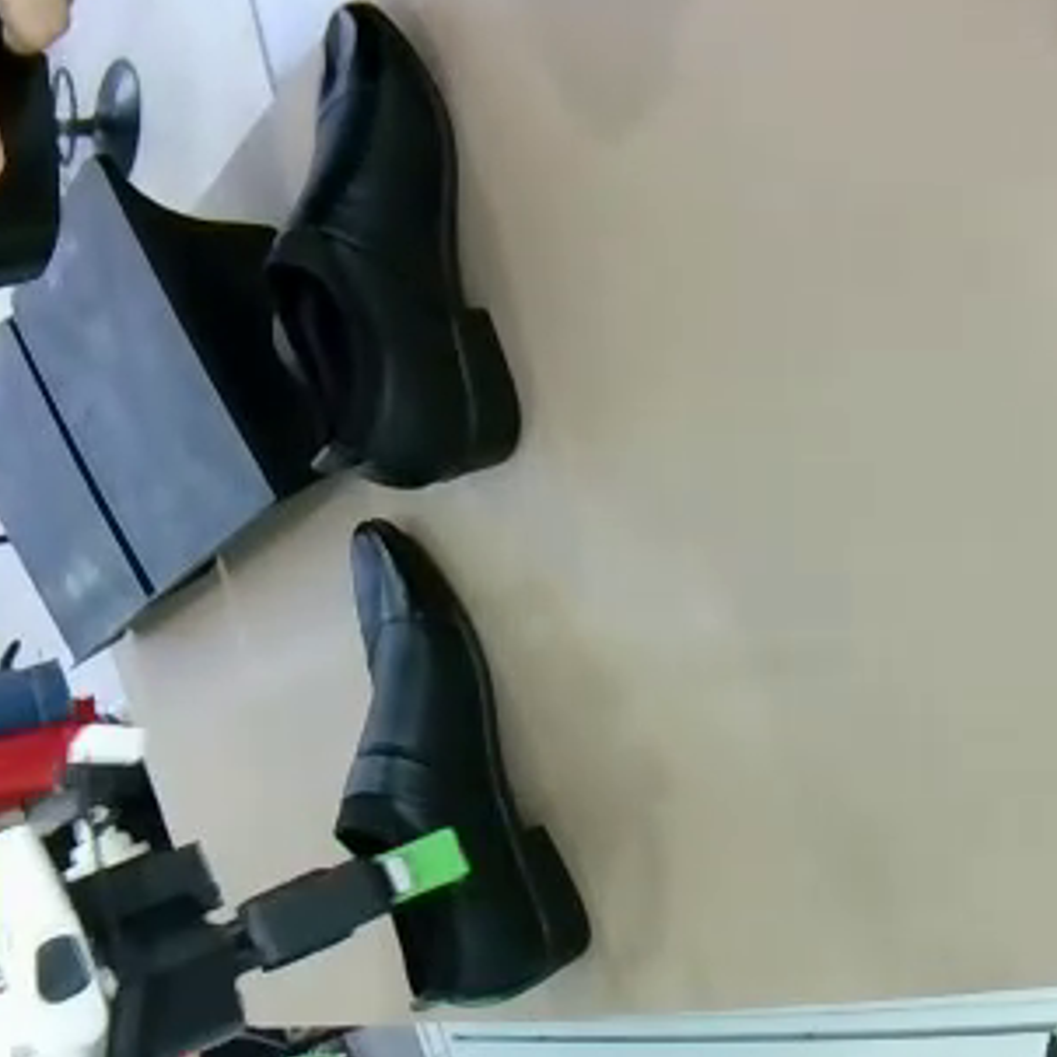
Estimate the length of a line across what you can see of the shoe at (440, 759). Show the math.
True span ≈ 8.6 cm
Endpoints: (348, 796), (498, 737)
Apparent span = √((498 - 348)² + (796 - 737)²) = 161 px
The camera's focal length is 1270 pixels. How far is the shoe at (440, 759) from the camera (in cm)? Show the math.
Depth = focal length × true span / apparent span = 1270 × 8.6 / 161 = 67.8 cm
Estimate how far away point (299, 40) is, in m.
2.342
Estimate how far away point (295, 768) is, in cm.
88.2
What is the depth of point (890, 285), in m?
0.451
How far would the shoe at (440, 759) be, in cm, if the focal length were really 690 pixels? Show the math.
Depth = focal length × true span / apparent span = 690 × 8.6 / 161 = 36.9 cm
